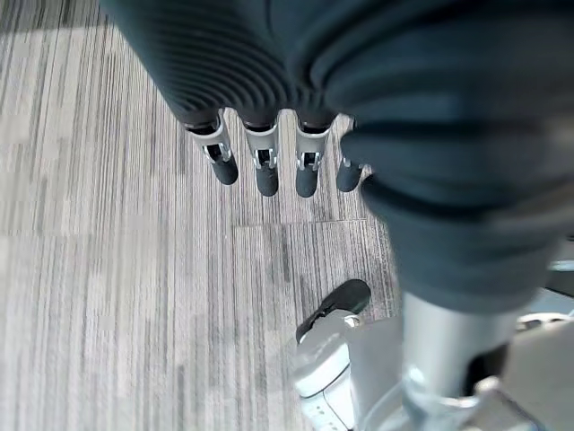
What's the depth to the spot at pixel [30, 307]? Answer: 0.567 m
please estimate depth for the spot at pixel [276, 414] Answer: 0.536 m
Let me know the depth of the spot at pixel [143, 398]. Answer: 0.538 m
Between the spot at pixel [560, 415] and the spot at pixel [169, 321], which is nearer the lens? Answer: the spot at pixel [560, 415]
